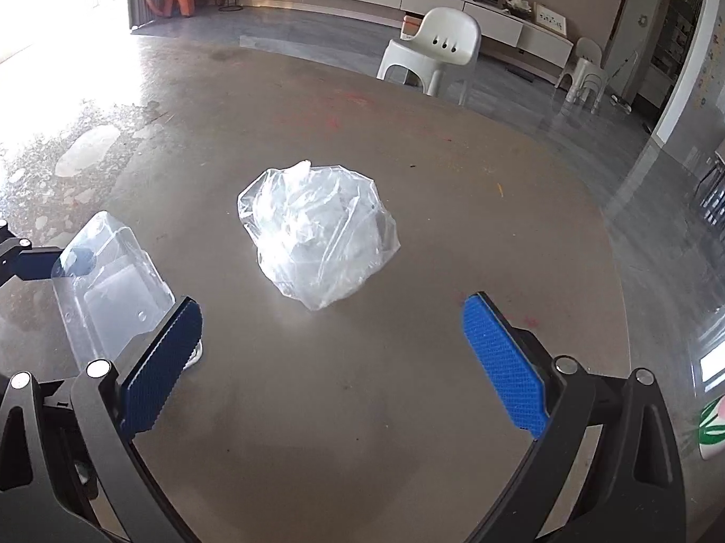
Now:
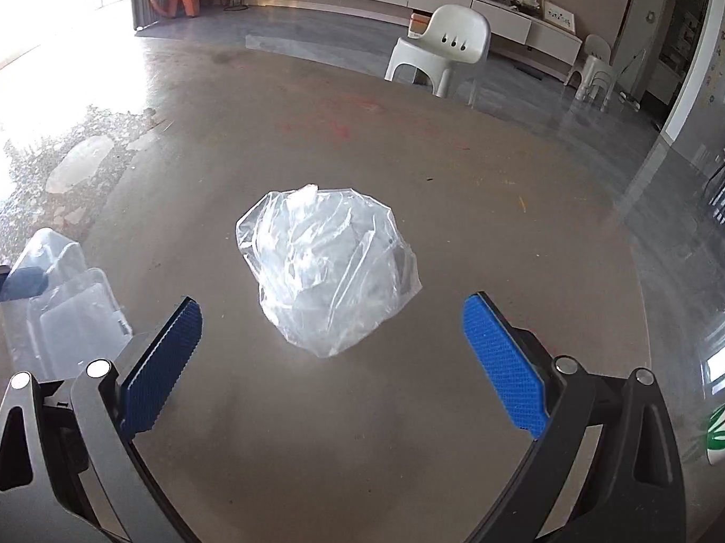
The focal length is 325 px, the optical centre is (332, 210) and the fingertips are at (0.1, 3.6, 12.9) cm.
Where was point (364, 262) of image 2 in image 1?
[350, 223]
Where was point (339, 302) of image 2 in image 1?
[328, 257]
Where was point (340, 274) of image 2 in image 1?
[329, 237]
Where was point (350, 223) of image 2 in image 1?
[338, 192]
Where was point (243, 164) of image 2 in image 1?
[241, 153]
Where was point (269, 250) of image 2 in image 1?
[268, 219]
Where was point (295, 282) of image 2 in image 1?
[291, 238]
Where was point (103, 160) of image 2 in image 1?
[110, 146]
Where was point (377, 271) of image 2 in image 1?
[361, 233]
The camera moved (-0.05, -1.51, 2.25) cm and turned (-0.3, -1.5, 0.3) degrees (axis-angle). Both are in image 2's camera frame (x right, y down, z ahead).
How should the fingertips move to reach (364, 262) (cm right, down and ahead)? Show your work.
Match in image 1: (350, 223)
Lens distortion: small
Without the rotation = (350, 223) rotated by (0.3, 1.5, -0.3) degrees = (359, 221)
Parallax in y = 221 - 262 = -41 px
Pixels from centre = 221 - 210 = 11 px
Depth = (focal length × move down - pixels from centre × move ahead) / parallax = (325 × (-1.51) - 11 × 2.25) / (-41) = (-490.75 - 24.75) / (-41) = -515.5 / (-41) = 12.6 cm
Right of the camera = (x - centre x) × depth / focal length = (364 - 332) × 12.6 / 325 = 1.2 cm
Down from the camera = (y - centre y) × depth / focal length = (262 - 210) × 12.6 / 325 = 2.0 cm
Offset = (right, down, depth) - fingertips = (1.2, 2.0, 12.6) - (0.1, 3.6, 12.9) = (1.1, -1.6, -0.3) cm
Is that point where the fingertips would close? maybe
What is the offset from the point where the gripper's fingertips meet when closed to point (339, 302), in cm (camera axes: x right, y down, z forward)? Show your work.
Match in image 1: (328, 257)
Lens distortion: small
Without the rotation = (328, 257) rotated by (0.3, 1.5, -0.3) degrees = (337, 255)
Parallax in y = 255 - 302 = -47 px
Pixels from centre = 255 - 210 = 45 px
Depth = (focal length × move down - pixels from centre × move ahead) / parallax = (325 × (-1.51) - 45 × 2.25) / (-47) = (-490.75 - 101.25) / (-47) = -592 / (-47) = 12.6 cm
Right of the camera = (x - centre x) × depth / focal length = (339 - 332) × 12.6 / 325 = 0.3 cm
Down from the camera = (y - centre y) × depth / focal length = (302 - 210) × 12.6 / 325 = 3.6 cm
Offset = (right, down, depth) - fingertips = (0.3, 3.6, 12.6) - (0.1, 3.6, 12.9) = (0.2, 0.0, -0.3) cm
Is that point where the fingertips would close? yes
